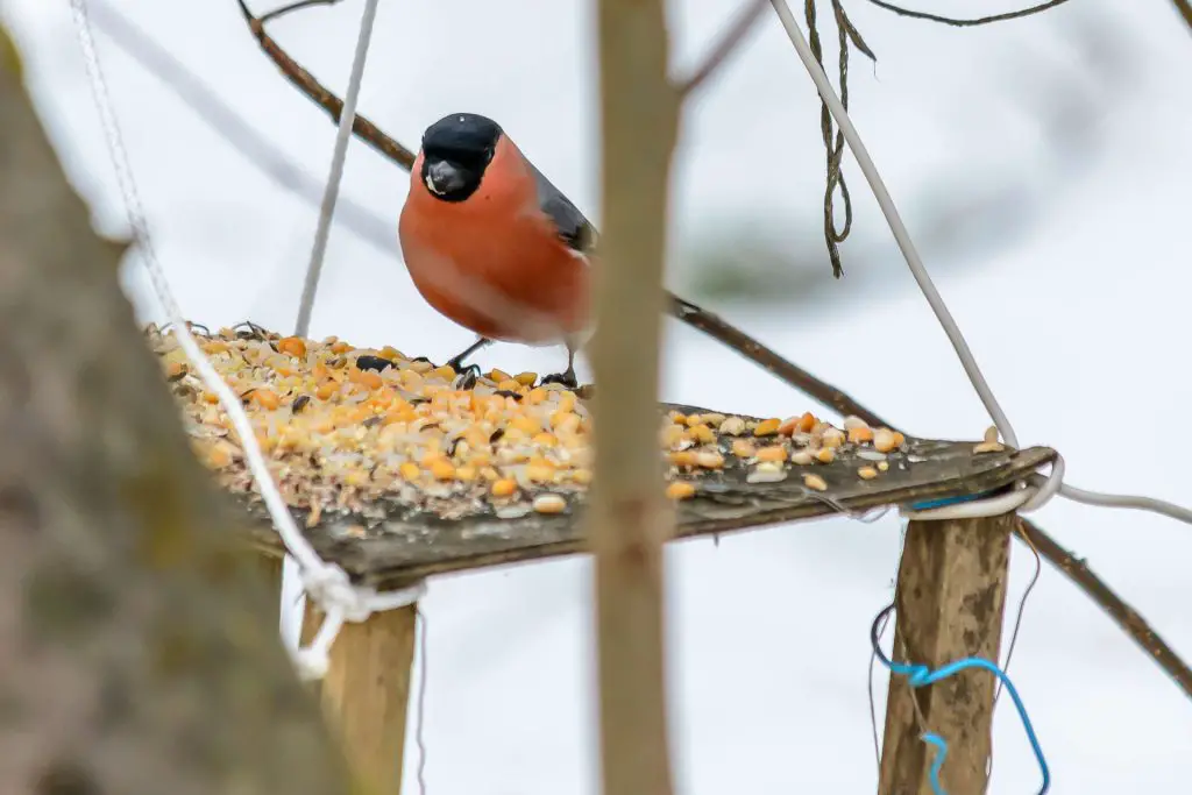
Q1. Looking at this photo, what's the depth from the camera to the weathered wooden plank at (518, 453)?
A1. Depth: 96.4 cm.

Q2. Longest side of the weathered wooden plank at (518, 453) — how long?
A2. It comes to about 37.0 cm.

